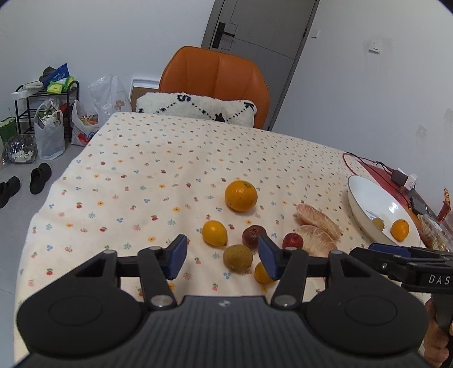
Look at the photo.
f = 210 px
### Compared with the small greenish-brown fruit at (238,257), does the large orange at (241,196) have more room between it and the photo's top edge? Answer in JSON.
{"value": "no"}

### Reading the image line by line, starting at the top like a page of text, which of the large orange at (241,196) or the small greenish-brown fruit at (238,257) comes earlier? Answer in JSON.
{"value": "the large orange"}

